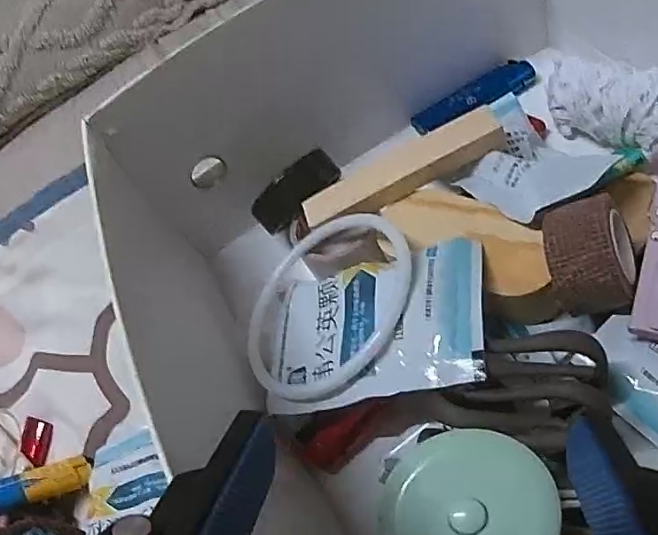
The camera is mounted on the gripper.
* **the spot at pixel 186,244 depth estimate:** 28.9 centimeters.
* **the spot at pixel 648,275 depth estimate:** 17.2 centimeters.
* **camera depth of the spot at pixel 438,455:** 13.7 centimeters.
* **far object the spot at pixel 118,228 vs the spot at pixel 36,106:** The spot at pixel 36,106.
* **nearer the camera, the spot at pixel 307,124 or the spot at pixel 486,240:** The spot at pixel 486,240.
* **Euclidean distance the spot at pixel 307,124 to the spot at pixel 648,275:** 18.3 centimeters.
